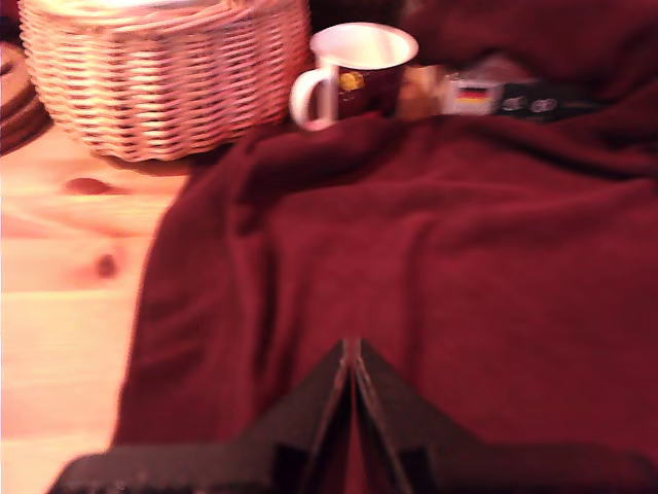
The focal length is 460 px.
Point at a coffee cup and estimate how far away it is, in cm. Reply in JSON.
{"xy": [362, 57], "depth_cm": 40.8}
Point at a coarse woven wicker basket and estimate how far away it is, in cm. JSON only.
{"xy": [147, 82], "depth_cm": 32.4}
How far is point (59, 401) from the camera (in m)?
0.242
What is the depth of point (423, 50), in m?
0.420
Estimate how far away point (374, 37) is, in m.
0.413
